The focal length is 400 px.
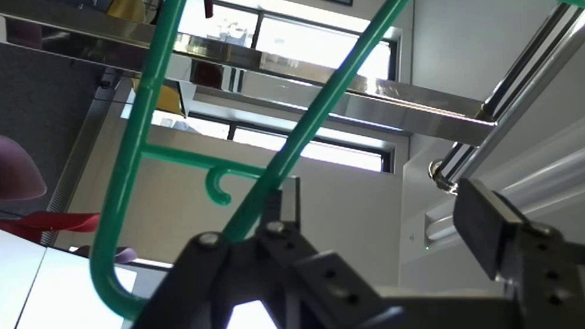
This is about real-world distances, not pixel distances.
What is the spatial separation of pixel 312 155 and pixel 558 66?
381.2cm

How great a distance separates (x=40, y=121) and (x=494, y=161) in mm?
2662

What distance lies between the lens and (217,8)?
4546 millimetres

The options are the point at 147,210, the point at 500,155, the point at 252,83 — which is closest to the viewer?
the point at 252,83

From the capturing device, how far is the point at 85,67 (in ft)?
10.011

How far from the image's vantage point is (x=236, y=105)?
3.831m

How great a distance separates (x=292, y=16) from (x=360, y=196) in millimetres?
2294

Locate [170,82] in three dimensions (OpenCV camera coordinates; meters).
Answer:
(-0.855, -0.579, 2.824)

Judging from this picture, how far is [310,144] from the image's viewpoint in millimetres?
4098

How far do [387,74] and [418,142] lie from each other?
116.3 cm

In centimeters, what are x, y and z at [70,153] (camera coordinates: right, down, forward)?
(-170.0, -9.1, 312.6)

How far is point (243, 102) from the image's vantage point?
385.9cm

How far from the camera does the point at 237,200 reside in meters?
3.482

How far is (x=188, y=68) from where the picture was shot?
269mm

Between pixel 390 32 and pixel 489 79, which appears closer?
pixel 489 79

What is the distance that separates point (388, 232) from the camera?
3.570 meters

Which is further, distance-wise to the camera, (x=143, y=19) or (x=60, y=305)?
(x=143, y=19)
